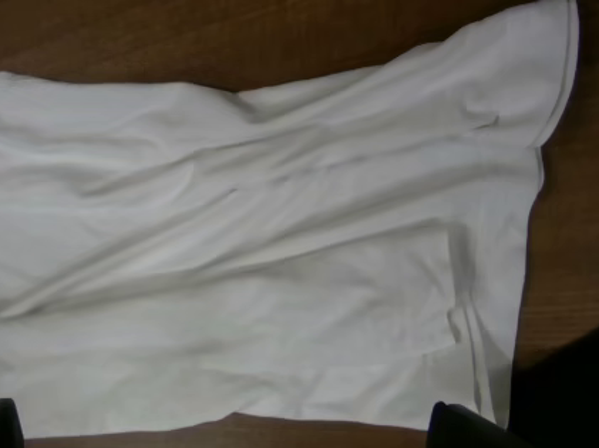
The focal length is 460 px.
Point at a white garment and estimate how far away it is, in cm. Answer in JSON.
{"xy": [168, 255], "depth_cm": 31.2}
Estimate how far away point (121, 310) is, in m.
0.33
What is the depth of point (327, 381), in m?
0.28
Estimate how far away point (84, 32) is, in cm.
32.2
